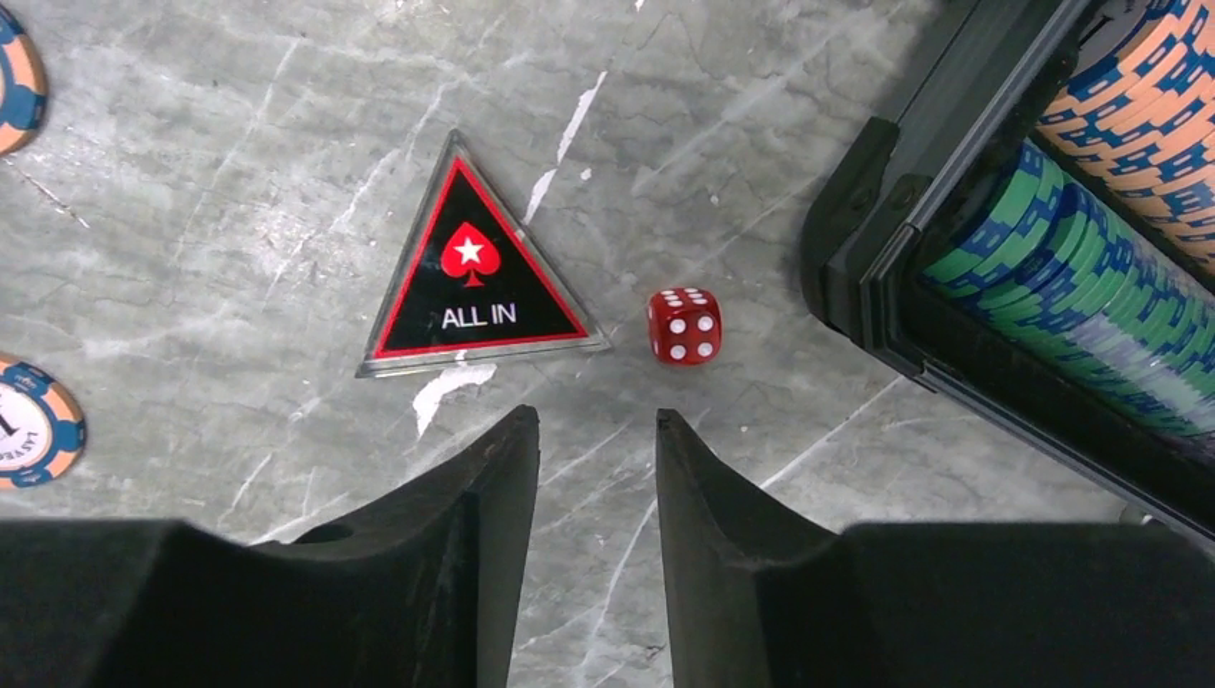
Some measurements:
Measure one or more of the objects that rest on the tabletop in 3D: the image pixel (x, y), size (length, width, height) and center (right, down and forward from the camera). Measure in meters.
1. red dice: [685, 328], [0.019, 0.018, 0.018], [0.020, -0.006, 0.175] m

